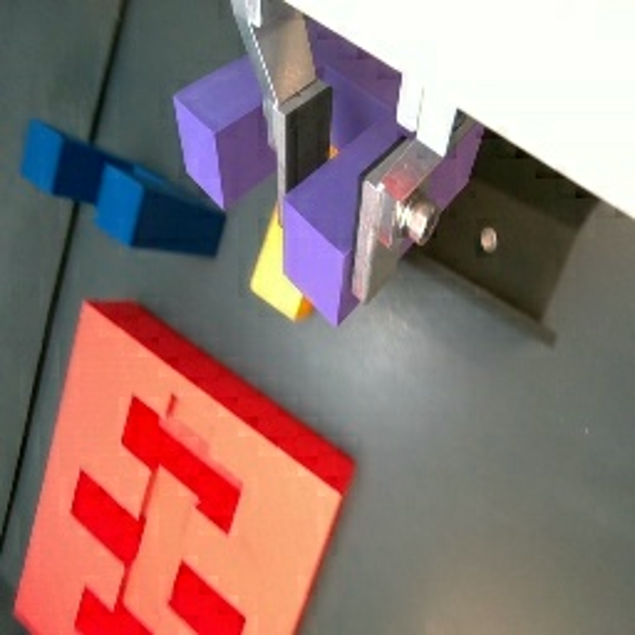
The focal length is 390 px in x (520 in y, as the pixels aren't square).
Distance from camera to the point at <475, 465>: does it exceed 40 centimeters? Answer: no
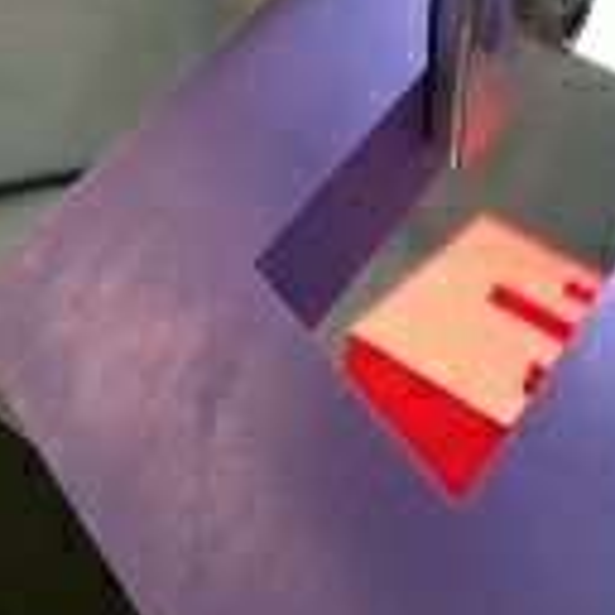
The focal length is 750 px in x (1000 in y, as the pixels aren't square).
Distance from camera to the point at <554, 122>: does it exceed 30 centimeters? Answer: yes
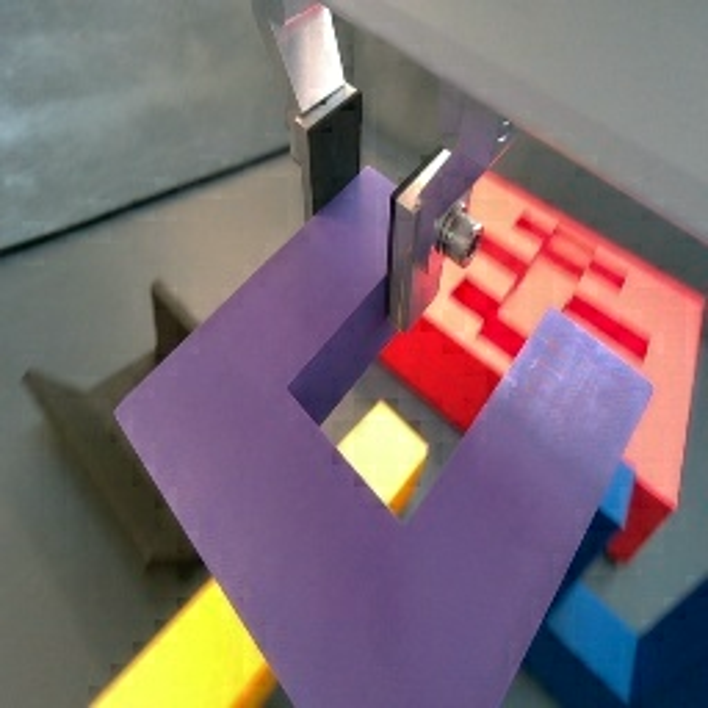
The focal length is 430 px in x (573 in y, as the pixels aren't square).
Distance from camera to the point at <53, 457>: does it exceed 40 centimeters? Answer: no
